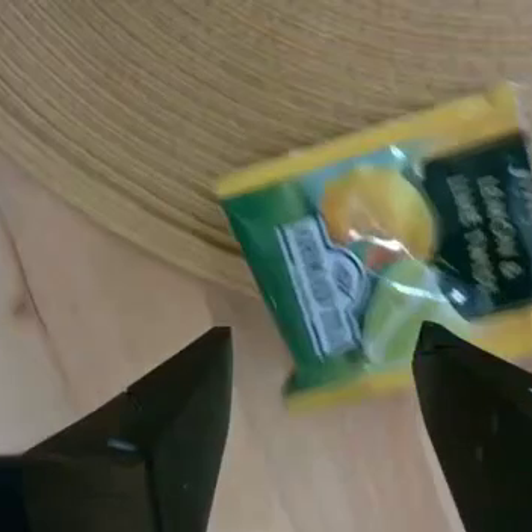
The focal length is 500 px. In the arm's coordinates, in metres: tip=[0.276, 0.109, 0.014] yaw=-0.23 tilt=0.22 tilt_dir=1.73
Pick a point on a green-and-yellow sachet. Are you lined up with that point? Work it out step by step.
Green-and-yellow sachet: at (410, 280)
Going straight down, the gripper lands at: (334, 329)
Offset right in the picture ≈ 0.018 m
Offset up in the picture ≈ 0.014 m
Picture right, in the arm's axes = (cos(yaw), sin(yaw)) = (cos(-0.23), sin(-0.23)) = (0.974, -0.228)
Picture up, in the arm's axes = (-sin(yaw), cos(yaw)) = (0.228, 0.974)
Move = offset right · picture right + offset up · picture up = 0.018 · (0.974, -0.228) + 0.014 · (0.228, 0.974) = (0.021, 0.010) m
New position = tip + move = (0.276, 0.109) + (0.021, 0.010) = (0.297, 0.119) m
Distance to move = √(0.021² + 0.010²) = 0.023 m
Lined up (within 0.02 m)? 0.023 ≥ 0.02, so no
